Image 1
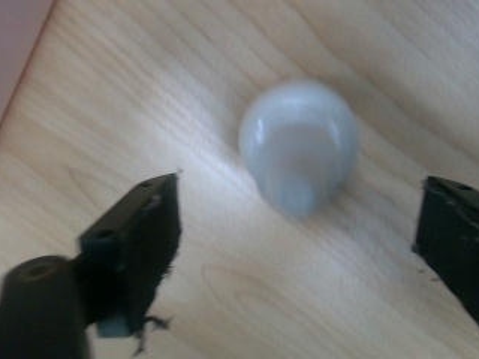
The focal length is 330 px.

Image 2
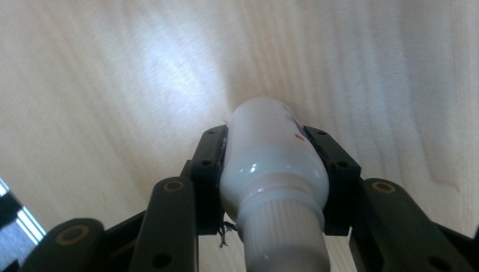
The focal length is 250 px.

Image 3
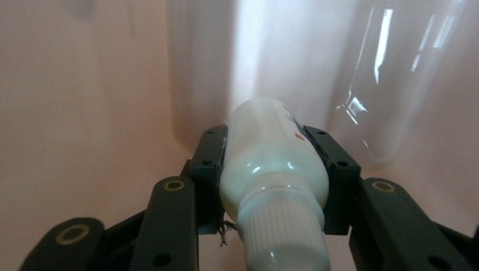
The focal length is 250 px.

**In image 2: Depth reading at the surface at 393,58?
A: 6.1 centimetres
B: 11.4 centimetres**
B: 11.4 centimetres

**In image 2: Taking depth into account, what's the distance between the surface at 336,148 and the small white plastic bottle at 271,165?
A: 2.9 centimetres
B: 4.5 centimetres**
A: 2.9 centimetres

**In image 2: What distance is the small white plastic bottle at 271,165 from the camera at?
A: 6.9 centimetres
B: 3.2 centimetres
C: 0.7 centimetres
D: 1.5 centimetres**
A: 6.9 centimetres

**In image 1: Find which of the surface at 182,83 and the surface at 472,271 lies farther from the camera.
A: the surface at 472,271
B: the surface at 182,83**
B: the surface at 182,83

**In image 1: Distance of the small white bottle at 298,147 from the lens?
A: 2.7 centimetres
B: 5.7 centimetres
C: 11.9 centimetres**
C: 11.9 centimetres

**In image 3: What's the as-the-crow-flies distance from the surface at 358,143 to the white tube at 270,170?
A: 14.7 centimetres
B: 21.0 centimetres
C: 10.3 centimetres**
C: 10.3 centimetres

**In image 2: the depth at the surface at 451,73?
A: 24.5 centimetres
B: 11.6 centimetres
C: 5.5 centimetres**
B: 11.6 centimetres

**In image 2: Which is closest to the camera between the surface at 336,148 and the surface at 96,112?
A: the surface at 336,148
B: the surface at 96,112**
A: the surface at 336,148

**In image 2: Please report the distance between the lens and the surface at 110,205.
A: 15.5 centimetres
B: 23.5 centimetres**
A: 15.5 centimetres

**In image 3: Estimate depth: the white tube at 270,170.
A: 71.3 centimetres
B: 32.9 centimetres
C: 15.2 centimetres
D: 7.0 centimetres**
D: 7.0 centimetres

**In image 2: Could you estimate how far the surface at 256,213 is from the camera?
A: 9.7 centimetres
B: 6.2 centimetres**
B: 6.2 centimetres

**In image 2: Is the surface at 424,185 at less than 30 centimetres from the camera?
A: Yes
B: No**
A: Yes

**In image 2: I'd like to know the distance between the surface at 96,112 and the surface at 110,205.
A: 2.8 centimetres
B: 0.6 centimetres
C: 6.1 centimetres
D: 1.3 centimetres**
C: 6.1 centimetres

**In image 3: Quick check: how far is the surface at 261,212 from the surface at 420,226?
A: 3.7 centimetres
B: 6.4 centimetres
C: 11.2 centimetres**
A: 3.7 centimetres

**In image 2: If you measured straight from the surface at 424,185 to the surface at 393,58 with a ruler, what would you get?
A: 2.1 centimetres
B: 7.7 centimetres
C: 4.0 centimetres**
B: 7.7 centimetres

